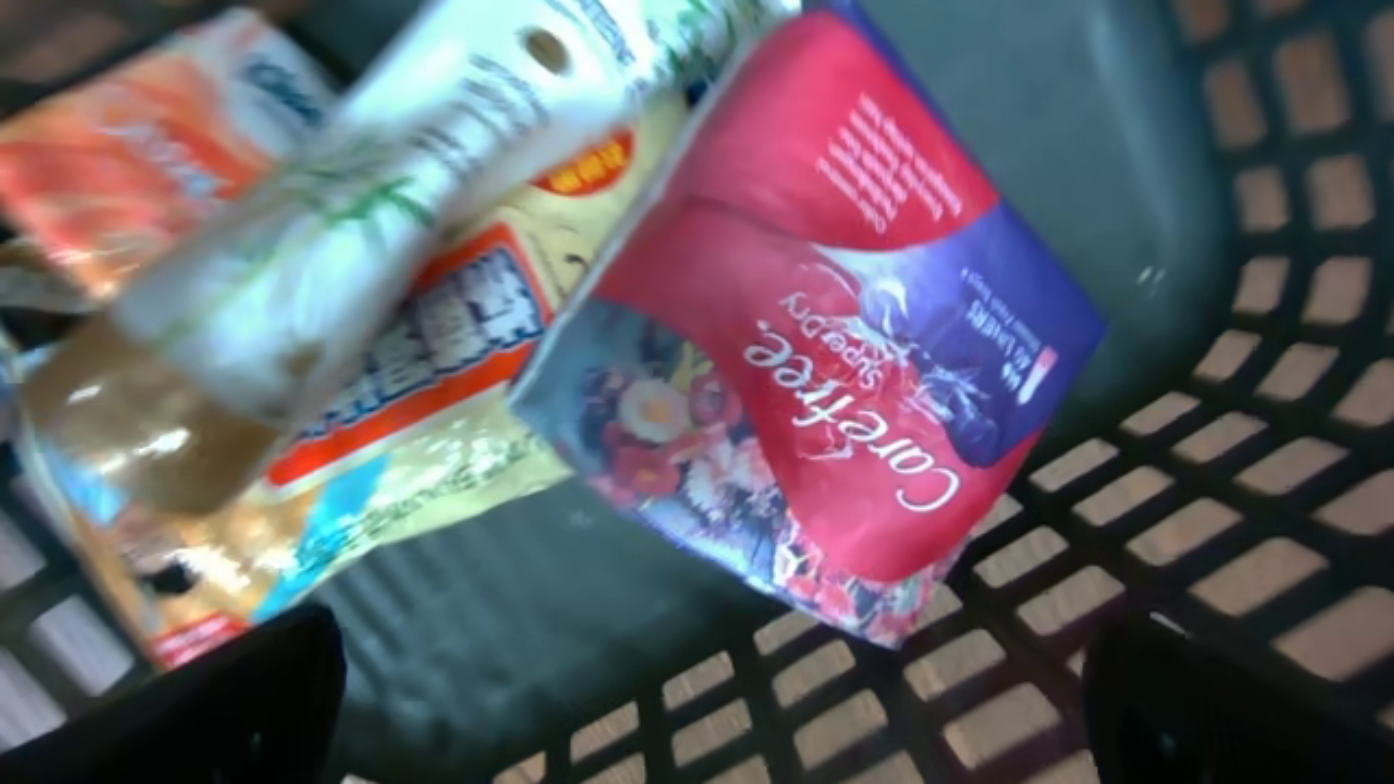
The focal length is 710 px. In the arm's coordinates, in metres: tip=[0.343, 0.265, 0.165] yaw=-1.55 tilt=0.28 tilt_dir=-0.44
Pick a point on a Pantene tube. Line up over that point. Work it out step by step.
Pantene tube: pixel (177, 388)
Spot straight below the gripper: (659, 488)
Gap right in the image ≈ -0.097 m
Gap up in the image ≈ 0.024 m
Image right, in the arm's axes = (cos(yaw), sin(yaw)) = (cos(-1.55), sin(-1.55)) = (0.021, -1.000)
Image up, in the arm's axes = (-sin(yaw), cos(yaw)) = (1.000, 0.021)
Move = gap right × image right + gap up × image up = -0.097 × (0.021, -1.000) + 0.024 × (1.000, 0.021) = (0.022, 0.098) m
New position = tip + move = (0.343, 0.265) + (0.022, 0.098) = (0.365, 0.363) m
Length of the move = √(0.022² + 0.098²) = 0.100 m
Lined up before the move (within 0.02 m)? 0.100 ≥ 0.02, so no
